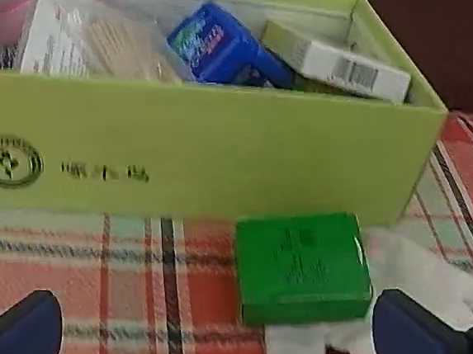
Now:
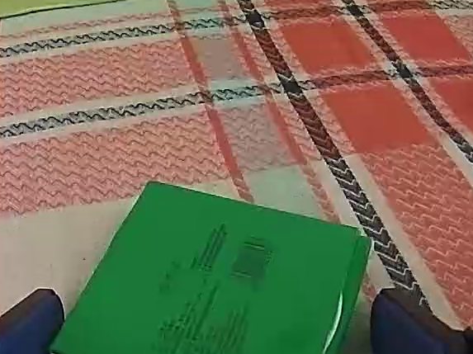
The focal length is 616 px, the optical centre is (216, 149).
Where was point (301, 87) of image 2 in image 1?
[182, 339]
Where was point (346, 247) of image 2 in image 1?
out of view
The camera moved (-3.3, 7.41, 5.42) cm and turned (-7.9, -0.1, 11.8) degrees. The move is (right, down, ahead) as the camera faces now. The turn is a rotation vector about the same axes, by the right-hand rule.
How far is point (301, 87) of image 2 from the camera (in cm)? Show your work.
Match in image 1: (182, 339)
Lens distortion: too large to triangulate
Depth by eye ≈ 23.1 cm
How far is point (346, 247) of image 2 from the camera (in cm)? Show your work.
Match in image 1: out of view, so can't triangulate
Depth by eye ≈ 14.2 cm
